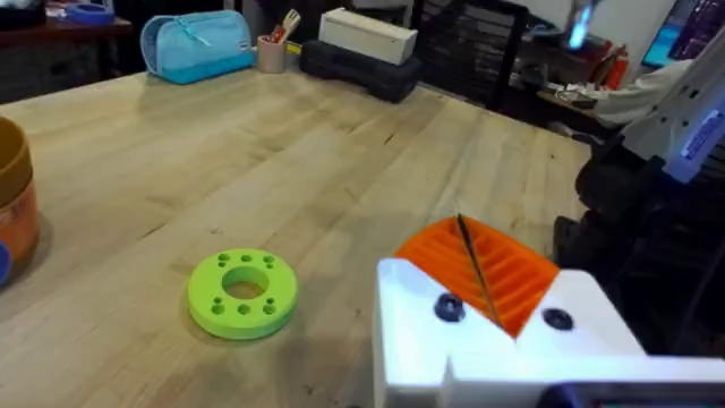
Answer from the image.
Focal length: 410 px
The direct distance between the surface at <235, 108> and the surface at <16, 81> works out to 2220 mm.
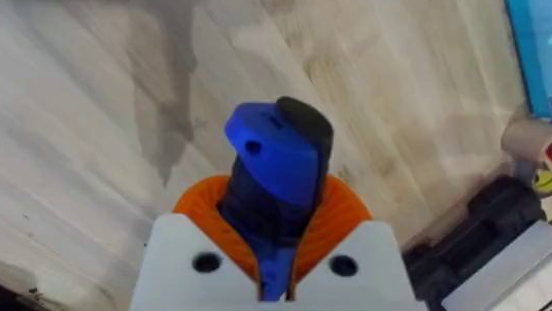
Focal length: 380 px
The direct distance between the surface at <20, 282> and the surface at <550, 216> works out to 784 mm.
